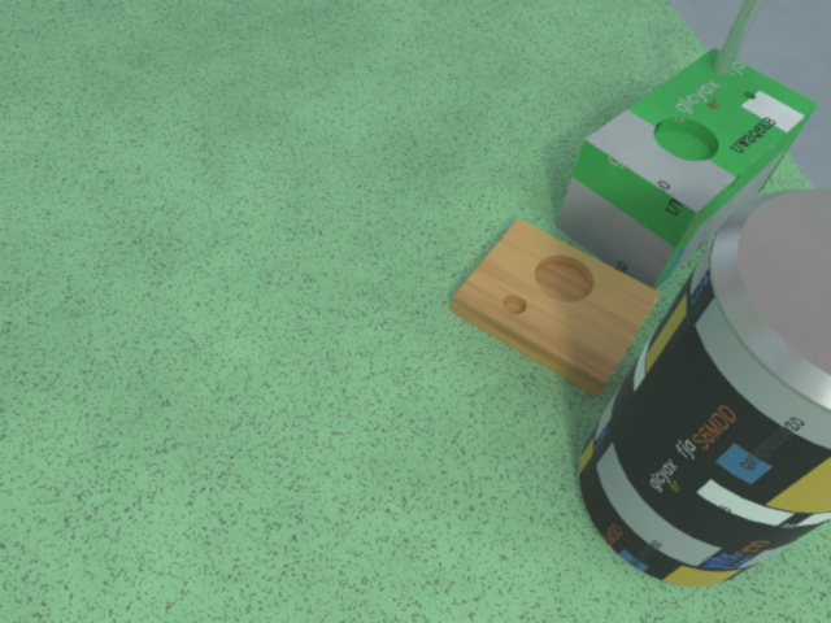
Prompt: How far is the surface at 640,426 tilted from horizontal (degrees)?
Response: 90 deg.

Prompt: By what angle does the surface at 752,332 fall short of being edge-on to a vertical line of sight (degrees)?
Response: 45 deg.

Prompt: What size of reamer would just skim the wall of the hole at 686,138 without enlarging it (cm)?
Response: 3 cm.

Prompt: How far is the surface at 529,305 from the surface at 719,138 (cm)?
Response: 10 cm.

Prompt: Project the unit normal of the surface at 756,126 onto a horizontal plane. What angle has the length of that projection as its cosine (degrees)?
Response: 90 deg.

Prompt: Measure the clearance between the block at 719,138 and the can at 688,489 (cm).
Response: 6 cm.

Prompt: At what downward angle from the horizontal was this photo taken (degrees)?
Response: 55 deg.

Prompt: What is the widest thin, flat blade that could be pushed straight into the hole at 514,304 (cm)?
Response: 1 cm.

